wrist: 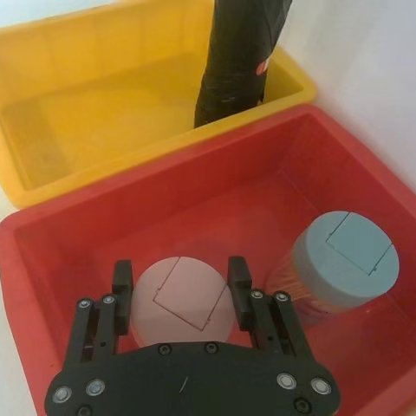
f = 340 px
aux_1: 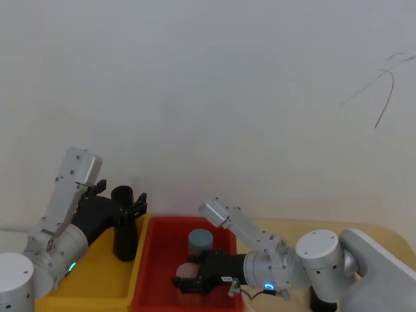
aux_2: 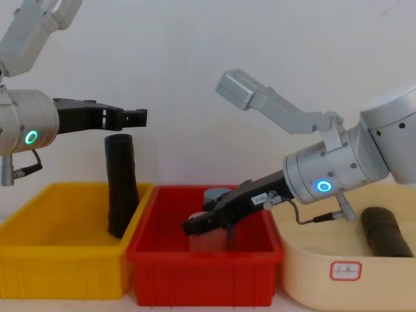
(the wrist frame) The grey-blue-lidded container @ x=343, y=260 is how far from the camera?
About 17.3 centimeters
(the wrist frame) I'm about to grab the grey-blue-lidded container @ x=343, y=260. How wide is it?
About 5.1 centimeters
